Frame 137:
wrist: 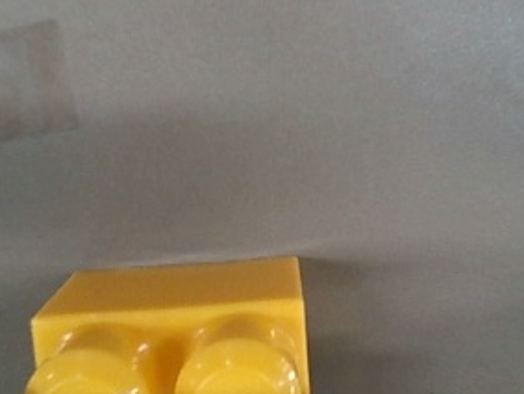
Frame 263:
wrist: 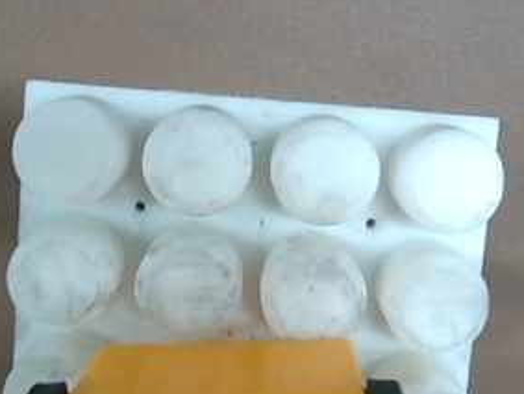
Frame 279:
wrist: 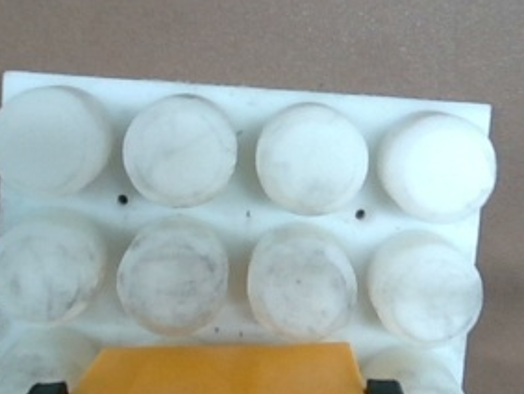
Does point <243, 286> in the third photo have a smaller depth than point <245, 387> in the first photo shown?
Nope
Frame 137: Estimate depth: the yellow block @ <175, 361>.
164 millimetres
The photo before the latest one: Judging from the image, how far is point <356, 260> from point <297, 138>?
39 millimetres
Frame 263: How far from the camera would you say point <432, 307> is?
184 millimetres
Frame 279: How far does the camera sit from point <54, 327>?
187 millimetres
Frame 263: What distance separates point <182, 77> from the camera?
194 millimetres
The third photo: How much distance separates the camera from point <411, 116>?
183 millimetres
